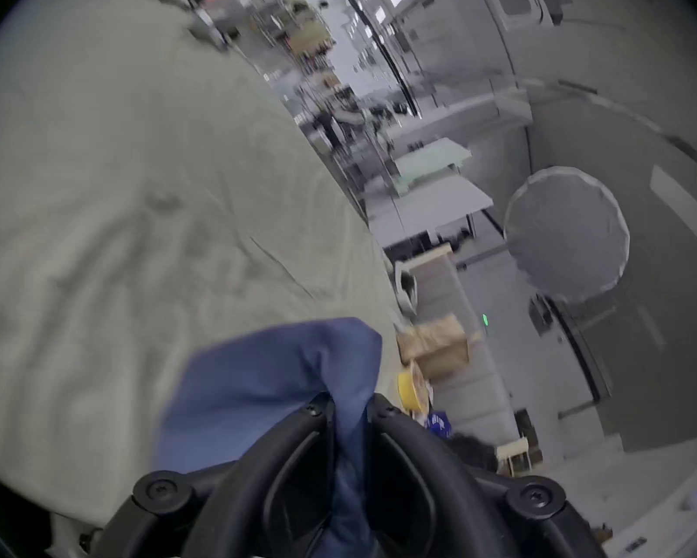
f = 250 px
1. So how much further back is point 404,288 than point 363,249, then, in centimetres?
26.4
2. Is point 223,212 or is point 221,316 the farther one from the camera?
point 223,212
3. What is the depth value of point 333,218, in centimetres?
79.3
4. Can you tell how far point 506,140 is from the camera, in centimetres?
527.0
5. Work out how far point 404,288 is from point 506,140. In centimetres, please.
690.9
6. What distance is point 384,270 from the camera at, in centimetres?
128.0
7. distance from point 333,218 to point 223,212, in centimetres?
50.7
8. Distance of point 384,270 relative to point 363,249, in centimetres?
29.1
